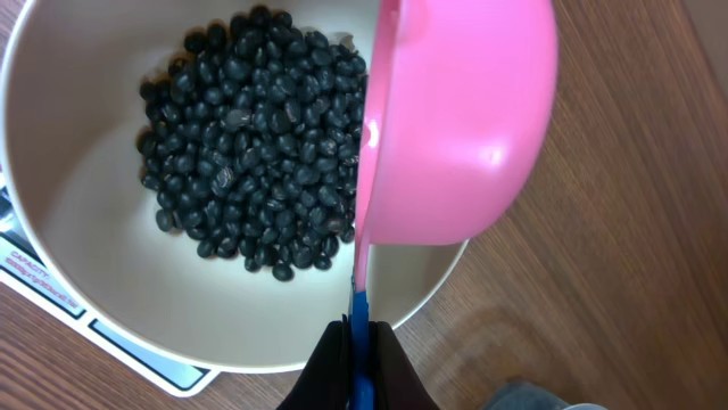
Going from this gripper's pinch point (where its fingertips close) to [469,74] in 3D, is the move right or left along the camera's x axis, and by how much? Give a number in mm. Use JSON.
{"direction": "right", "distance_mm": 25}

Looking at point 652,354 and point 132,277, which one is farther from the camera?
point 652,354

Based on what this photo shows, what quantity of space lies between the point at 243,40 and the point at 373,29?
60mm

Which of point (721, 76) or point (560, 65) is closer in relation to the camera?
point (560, 65)

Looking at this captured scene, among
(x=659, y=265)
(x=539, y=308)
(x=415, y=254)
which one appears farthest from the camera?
(x=659, y=265)

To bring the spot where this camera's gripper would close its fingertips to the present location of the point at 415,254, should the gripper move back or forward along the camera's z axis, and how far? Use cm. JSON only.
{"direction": "forward", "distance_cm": 7.6}

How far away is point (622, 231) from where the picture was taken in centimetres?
32.0

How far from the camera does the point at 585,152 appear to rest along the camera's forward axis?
296 millimetres

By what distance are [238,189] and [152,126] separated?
4.7cm

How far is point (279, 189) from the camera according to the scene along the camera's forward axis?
0.181m

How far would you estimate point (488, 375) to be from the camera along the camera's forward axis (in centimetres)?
30.2

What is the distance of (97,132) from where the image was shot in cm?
14.2

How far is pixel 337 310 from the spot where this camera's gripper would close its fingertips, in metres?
0.083

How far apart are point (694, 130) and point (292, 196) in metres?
0.366

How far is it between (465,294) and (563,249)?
3.76 inches

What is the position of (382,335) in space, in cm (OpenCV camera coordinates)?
(0.5, 2.9, 8.2)

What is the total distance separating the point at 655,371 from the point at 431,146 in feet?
1.404

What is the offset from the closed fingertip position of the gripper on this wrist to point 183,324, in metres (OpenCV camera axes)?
(-0.069, 0.012, 0.048)

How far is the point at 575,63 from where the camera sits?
281 mm

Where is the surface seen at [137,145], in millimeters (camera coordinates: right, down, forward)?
(-100, -26, 164)

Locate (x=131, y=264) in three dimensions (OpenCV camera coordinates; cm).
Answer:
(-9.1, 2.4, 14.6)

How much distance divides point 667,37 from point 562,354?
282mm

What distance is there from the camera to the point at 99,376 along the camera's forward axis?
0.219 m

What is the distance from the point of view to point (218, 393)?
0.240 metres

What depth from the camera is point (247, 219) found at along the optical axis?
18.4 centimetres

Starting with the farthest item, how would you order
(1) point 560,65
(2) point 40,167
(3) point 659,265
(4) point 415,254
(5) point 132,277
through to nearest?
1. (3) point 659,265
2. (1) point 560,65
3. (4) point 415,254
4. (5) point 132,277
5. (2) point 40,167

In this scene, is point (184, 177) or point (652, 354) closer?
point (184, 177)
